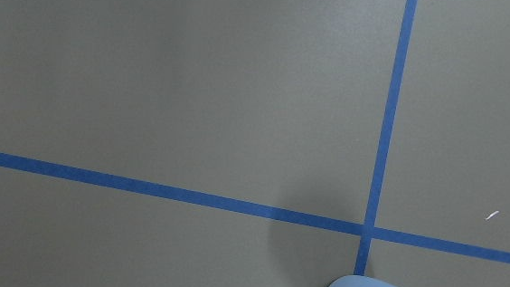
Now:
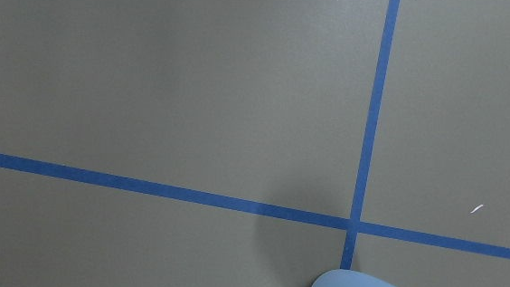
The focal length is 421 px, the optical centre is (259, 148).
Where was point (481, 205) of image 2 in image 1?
[496, 212]
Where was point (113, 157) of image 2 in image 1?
[127, 160]
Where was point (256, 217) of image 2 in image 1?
[269, 222]
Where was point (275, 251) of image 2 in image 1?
[288, 256]
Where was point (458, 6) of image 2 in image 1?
[474, 10]
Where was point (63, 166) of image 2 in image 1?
[77, 168]
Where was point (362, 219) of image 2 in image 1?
[376, 225]
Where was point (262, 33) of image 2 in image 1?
[278, 36]
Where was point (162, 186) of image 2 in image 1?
[176, 190]
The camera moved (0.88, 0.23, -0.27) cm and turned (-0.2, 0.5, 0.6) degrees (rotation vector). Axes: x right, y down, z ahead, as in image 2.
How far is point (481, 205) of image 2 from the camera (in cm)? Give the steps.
In image 1: (496, 212)
Lens distortion: small
Without the rotation = (496, 212) rotated by (0.2, -0.5, -0.6) degrees = (492, 208)
Shift in x = 492 − 481 = 11 px
Pixels from centre = 492 − 259 = 233 px
Depth = (focal length × move right − pixels from centre × move ahead) / shift = (421 × 0.88 − 233 × (-0.27)) / 11 = (370.48 − (-62.91)) / 11 = 433.39 / 11 = 39.4 cm
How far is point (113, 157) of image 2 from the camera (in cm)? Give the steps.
In image 1: (127, 160)
Lens distortion: small
Without the rotation = (127, 160) rotated by (0.2, -0.5, -0.6) degrees = (123, 160)
Shift in x = 123 − 113 = 10 px
Pixels from centre = 123 − 259 = -136 px
Depth = (focal length × move right − pixels from centre × move ahead) / shift = (421 × 0.88 − (-136) × (-0.27)) / 10 = (370.48 − 36.72) / 10 = 333.76 / 10 = 33.4 cm
